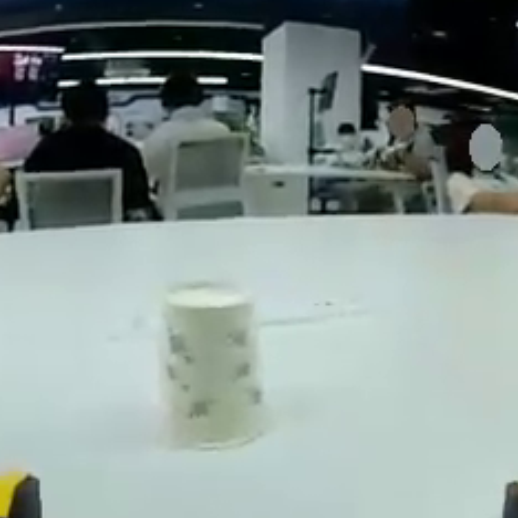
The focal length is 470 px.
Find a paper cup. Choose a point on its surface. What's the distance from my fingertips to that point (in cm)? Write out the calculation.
Where the fingertips would meet: at (272, 456), depth ≈ 12.4 cm
Paper cup: at (211, 333), depth ≈ 24.4 cm
Ahead = object depth − fingertip depth = 24.4 − 12.4 = 12.0 cm
Right of the fingertips ≈ -3.4 cm
Down from the fingertips ≈ -2.0 cm
Straight-line distance = √(ahead² + right² + down²) = √(12.0² + (-3.4)² + (-2.0)²) = 12.6 cm
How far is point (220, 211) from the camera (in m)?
2.493
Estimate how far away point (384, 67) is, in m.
5.132
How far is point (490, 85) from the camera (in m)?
4.774
